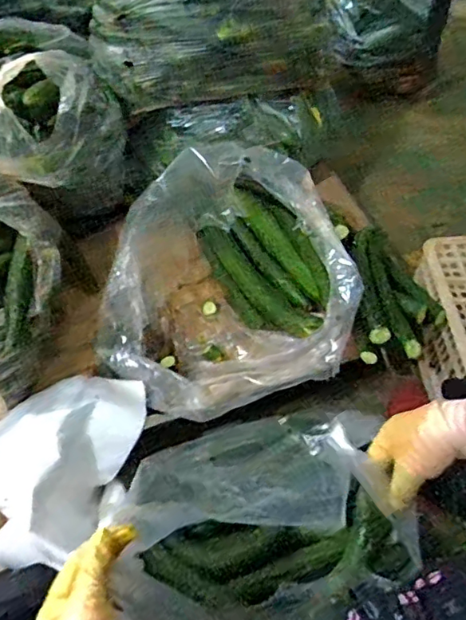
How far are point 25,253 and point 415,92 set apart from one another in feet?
3.76

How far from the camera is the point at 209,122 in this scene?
96.6cm

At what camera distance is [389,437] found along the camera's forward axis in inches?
21.01

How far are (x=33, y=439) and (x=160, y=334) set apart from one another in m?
0.33

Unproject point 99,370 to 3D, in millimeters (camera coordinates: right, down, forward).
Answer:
(-223, 98, 896)

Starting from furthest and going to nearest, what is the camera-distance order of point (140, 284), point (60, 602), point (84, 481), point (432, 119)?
point (432, 119)
point (140, 284)
point (84, 481)
point (60, 602)

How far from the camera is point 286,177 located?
2.887 ft

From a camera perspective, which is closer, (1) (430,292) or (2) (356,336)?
(2) (356,336)

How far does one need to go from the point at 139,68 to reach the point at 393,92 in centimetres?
83.4

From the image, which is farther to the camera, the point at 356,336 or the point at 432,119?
the point at 432,119

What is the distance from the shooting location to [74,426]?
0.79m

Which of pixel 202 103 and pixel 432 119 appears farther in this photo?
pixel 432 119

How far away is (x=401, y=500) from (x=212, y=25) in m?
0.80

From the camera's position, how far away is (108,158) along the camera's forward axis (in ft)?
3.09

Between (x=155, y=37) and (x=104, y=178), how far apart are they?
0.27 metres

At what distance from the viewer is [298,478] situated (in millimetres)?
746

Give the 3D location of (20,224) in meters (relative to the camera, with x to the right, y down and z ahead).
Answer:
(-0.324, -0.133, 0.792)

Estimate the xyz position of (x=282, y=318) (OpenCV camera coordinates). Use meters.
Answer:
(0.086, 0.012, 0.905)

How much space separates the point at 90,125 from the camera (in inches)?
33.73

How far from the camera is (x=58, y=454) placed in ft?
2.50

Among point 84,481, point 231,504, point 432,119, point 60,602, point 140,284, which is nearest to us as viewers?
point 60,602

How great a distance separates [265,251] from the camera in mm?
984

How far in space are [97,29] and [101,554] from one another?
0.87 m
